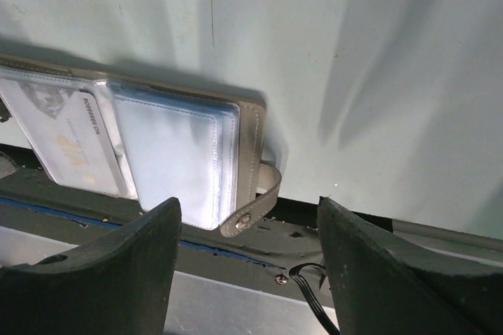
What's the distance between the gripper's fingertips and the pale credit card @ (54, 111)? Reply in plain English.
Right now, the pale credit card @ (54, 111) is 124 mm from the gripper tips.

